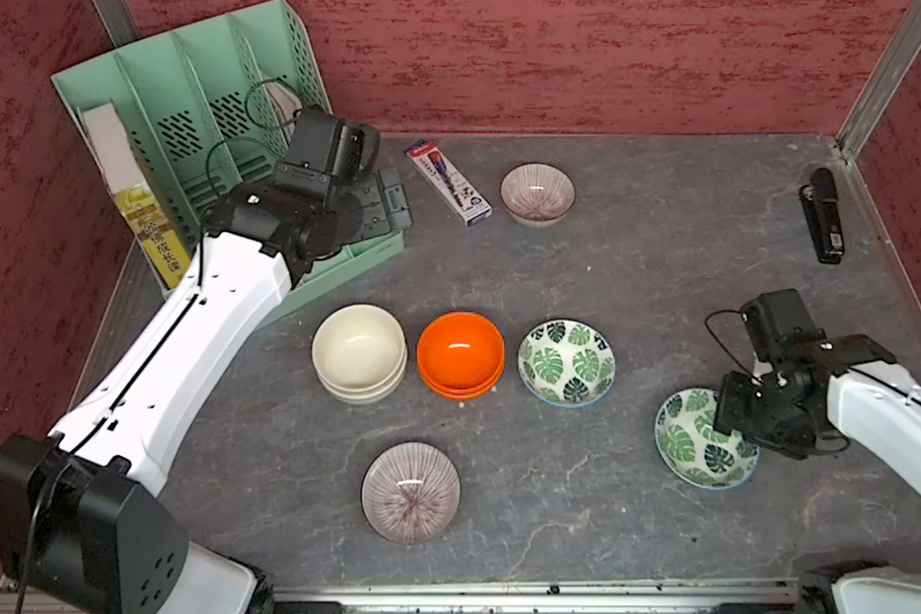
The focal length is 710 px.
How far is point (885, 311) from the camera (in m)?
1.022
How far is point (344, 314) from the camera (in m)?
0.906
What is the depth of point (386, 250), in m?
1.050
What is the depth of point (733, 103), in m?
1.216
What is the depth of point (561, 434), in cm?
90.4
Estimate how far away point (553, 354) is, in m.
0.959
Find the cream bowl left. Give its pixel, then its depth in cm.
(361, 350), 92.7 cm
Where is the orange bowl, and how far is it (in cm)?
(460, 356), 92.8 cm
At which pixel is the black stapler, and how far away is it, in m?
(819, 201), 1.133 m
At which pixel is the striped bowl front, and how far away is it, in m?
(411, 492), 0.843 m
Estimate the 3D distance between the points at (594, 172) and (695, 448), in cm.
47.8
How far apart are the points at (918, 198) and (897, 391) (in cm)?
64.2
